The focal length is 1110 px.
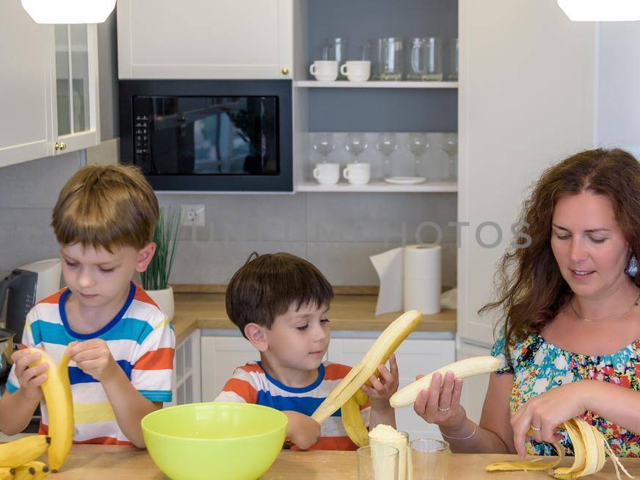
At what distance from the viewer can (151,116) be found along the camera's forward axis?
404 centimetres

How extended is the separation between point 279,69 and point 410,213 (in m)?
0.83

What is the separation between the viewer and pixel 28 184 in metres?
3.93

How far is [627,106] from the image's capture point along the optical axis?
3.44 m

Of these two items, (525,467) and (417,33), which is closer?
(525,467)

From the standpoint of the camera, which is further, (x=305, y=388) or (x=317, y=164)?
(x=317, y=164)

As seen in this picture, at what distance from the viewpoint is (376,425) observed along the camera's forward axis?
77.8 inches

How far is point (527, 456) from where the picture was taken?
72.8 inches

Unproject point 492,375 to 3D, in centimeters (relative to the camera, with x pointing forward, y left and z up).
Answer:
(210, -33, -26)

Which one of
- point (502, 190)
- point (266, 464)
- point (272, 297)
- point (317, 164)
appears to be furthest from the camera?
point (317, 164)

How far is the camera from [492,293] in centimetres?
369

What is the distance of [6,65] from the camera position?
2949mm

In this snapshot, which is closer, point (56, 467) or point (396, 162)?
point (56, 467)

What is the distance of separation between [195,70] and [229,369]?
1078 millimetres

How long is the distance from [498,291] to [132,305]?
5.23ft

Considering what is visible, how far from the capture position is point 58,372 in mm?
1773

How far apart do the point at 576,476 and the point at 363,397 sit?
1.54 ft

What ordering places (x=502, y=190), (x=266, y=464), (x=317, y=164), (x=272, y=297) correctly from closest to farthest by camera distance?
(x=266, y=464) → (x=272, y=297) → (x=502, y=190) → (x=317, y=164)

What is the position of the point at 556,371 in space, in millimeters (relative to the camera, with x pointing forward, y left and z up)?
(2011, -433, -239)

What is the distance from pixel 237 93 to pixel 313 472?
2.42 meters

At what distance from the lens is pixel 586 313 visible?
2044mm

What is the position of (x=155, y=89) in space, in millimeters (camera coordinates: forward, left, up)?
(4019, 593, 542)

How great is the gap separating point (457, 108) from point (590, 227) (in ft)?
7.92
